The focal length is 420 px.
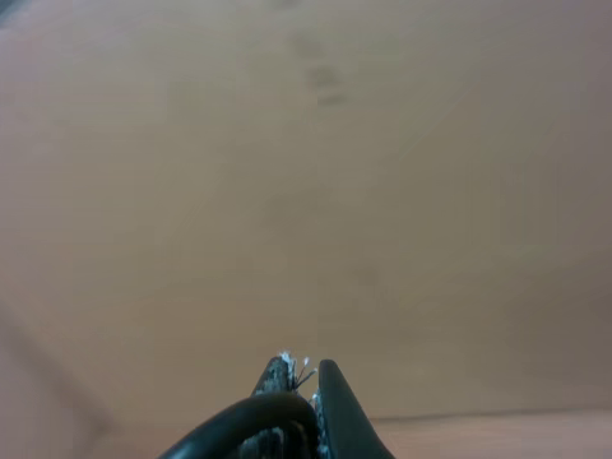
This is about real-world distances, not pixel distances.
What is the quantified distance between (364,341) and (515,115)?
0.369m

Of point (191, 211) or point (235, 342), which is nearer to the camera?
point (191, 211)

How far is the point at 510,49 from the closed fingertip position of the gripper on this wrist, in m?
0.362

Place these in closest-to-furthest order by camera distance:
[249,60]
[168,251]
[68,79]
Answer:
1. [249,60]
2. [68,79]
3. [168,251]

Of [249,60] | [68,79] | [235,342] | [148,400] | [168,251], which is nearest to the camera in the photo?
[249,60]

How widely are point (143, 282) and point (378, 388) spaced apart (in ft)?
1.368

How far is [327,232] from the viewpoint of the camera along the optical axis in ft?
1.700

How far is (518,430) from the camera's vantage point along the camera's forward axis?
1.906ft

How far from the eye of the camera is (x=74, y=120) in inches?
21.32

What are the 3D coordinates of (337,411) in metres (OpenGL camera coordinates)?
(0.005, -0.030, -0.068)

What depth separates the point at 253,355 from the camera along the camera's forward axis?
704 mm

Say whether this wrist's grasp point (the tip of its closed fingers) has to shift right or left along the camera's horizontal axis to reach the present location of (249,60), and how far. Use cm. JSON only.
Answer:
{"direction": "left", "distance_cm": 5.9}

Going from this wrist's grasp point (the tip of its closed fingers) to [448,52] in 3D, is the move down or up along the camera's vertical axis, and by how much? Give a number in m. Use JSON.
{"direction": "up", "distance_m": 0.193}

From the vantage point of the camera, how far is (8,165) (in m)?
0.628

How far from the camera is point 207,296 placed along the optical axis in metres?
0.655

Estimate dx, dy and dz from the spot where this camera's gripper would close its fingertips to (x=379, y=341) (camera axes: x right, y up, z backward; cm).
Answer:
(10.4, -12.6, -49.9)

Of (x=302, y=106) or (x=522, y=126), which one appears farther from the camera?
(x=302, y=106)

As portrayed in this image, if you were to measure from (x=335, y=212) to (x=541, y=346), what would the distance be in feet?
1.017

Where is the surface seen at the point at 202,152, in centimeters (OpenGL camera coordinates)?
(-12.7, 9.5, -50.8)

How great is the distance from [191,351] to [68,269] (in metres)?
0.260

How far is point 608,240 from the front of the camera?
16.28 inches

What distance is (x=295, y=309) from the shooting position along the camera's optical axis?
61.0 cm

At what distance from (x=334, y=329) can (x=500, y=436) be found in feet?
0.926

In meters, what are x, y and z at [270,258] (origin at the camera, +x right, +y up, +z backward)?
(-0.048, -0.039, -0.570)

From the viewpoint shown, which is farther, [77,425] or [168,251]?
[77,425]

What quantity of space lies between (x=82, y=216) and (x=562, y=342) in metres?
0.695

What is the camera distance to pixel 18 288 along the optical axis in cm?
81.9
